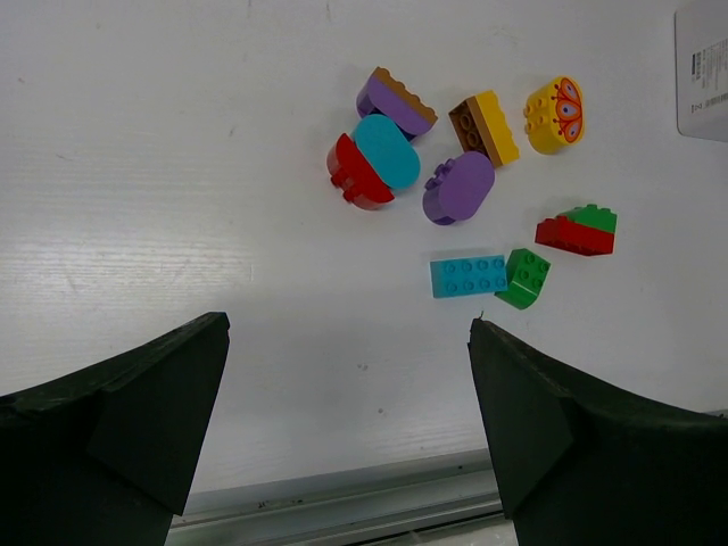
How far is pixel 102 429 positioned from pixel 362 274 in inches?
11.54

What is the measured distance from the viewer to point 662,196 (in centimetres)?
47.4

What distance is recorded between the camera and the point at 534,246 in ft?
1.382

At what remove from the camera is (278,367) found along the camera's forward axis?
13.58 inches

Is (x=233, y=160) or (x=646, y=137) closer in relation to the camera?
(x=233, y=160)

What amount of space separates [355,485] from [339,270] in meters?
0.178

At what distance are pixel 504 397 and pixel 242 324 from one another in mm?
260

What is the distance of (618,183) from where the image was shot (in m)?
0.456

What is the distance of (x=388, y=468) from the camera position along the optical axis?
1.221 ft

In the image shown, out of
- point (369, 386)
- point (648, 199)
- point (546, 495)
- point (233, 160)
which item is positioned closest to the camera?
point (546, 495)

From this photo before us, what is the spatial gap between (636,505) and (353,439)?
0.320m

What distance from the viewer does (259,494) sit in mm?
342

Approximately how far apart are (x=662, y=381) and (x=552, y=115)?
0.986ft

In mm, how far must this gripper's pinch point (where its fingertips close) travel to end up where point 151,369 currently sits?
66

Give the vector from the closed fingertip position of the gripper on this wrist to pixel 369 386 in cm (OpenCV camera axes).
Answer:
(1.0, 7.3, 21.7)

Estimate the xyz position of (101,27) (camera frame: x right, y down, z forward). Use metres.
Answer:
(-0.188, -0.179, 0.316)

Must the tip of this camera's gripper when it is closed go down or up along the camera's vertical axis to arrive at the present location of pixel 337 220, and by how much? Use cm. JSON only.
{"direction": "up", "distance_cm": 6.3}

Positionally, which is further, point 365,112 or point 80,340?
point 365,112

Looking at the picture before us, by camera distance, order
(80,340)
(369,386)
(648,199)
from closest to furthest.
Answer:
(80,340) → (369,386) → (648,199)

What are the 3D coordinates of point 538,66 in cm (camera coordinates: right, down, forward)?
(17.0, -20.5, 43.2)

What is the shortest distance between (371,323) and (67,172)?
247mm

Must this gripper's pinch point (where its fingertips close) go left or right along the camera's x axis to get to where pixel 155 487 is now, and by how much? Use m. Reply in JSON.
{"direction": "left", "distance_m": 0.041}

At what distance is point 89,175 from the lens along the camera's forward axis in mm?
310

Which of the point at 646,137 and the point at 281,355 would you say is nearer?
the point at 281,355

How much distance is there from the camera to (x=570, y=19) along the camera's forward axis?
44.6 centimetres

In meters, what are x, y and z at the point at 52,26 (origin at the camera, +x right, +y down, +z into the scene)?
(-0.216, -0.174, 0.307)

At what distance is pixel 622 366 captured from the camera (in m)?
0.448
